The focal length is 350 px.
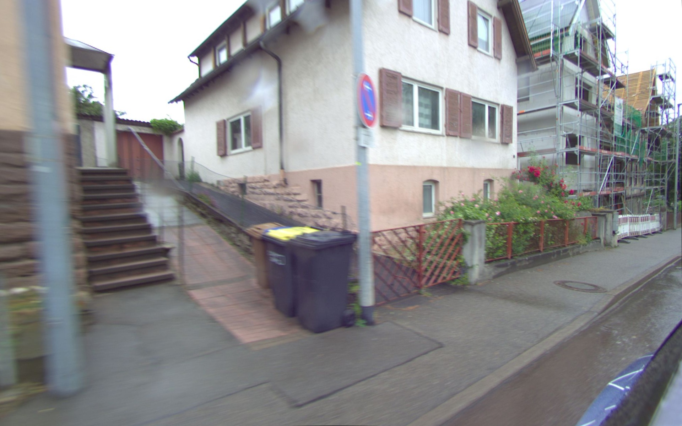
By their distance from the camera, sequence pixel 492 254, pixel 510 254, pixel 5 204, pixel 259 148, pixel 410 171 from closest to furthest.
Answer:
pixel 5 204 → pixel 492 254 → pixel 510 254 → pixel 410 171 → pixel 259 148

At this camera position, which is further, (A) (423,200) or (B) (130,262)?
(A) (423,200)

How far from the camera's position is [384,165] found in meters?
8.20

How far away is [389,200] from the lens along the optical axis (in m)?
8.37

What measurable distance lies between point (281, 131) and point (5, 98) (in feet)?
21.2

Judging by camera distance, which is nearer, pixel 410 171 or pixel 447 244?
pixel 447 244

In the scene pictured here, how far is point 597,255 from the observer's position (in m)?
9.68

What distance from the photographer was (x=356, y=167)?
7977 mm

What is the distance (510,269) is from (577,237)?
4.94m

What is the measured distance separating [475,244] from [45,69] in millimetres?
5882

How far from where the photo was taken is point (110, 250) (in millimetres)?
5474

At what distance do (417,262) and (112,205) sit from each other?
5688 millimetres

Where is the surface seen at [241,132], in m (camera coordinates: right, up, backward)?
(-3.30, 2.57, -12.25)

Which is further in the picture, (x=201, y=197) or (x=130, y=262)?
(x=201, y=197)

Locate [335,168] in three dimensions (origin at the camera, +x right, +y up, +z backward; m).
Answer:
(-0.02, 0.94, -8.47)

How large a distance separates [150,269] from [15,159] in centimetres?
214

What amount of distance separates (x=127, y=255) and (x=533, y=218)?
7.94 metres

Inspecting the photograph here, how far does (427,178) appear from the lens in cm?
956

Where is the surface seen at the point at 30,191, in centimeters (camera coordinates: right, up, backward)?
(-359, 19, -414)

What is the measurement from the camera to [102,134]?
15293 millimetres

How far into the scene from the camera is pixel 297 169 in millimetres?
9593

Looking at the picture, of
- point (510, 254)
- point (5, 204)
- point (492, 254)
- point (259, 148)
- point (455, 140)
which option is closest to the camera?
point (5, 204)

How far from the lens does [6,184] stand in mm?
3985
